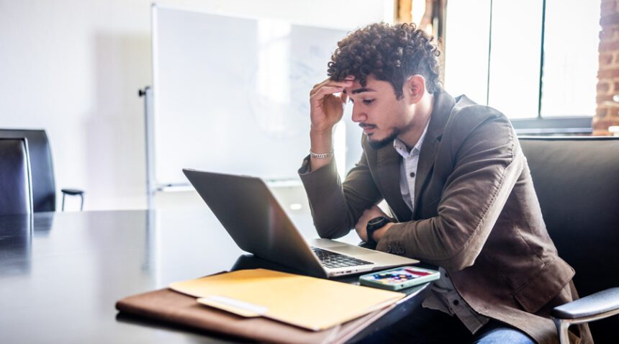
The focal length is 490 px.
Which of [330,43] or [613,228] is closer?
[613,228]

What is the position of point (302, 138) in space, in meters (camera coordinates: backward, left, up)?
(-3.29, 0.05, 0.22)

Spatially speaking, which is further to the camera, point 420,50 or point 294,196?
point 294,196

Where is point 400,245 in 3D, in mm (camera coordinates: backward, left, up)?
(-939, -174, -141)

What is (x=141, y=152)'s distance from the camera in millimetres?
2939

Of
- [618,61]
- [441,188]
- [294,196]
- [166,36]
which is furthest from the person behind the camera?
[294,196]

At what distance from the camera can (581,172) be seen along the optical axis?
3.54 ft

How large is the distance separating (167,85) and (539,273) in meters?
2.33

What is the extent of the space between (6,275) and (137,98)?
230 cm

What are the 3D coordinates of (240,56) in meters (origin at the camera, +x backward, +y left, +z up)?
(-3.03, 0.43, 0.71)

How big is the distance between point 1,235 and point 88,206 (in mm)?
1852

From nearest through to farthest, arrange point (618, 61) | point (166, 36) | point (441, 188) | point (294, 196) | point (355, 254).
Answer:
point (355, 254) < point (441, 188) < point (618, 61) < point (166, 36) < point (294, 196)

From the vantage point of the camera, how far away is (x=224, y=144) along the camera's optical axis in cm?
303

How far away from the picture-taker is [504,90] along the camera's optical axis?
314 centimetres

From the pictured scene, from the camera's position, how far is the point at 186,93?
113 inches

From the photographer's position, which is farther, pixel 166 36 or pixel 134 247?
pixel 166 36

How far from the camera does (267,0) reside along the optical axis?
324 centimetres

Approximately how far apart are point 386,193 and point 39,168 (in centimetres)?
189

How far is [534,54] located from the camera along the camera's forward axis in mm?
2873

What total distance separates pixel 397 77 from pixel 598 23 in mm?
1747

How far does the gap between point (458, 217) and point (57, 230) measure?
935 millimetres

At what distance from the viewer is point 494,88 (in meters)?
3.23

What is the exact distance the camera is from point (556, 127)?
2682 mm
